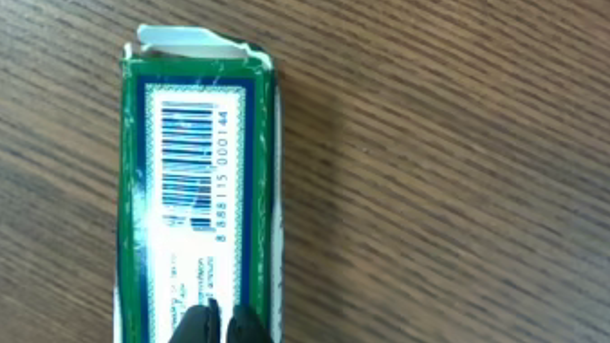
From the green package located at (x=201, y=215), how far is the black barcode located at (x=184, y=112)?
My estimate is 0.019 m.
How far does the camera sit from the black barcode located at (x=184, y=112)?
I'd estimate 0.104 m.
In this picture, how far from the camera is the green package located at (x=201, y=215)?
Around 0.106 m.
